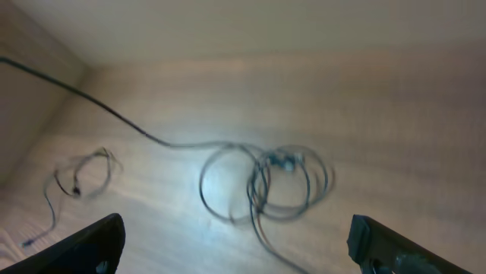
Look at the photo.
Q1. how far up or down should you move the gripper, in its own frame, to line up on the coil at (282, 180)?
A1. down: 6.3 inches

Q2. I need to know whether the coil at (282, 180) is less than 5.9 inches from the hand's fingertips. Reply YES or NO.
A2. NO

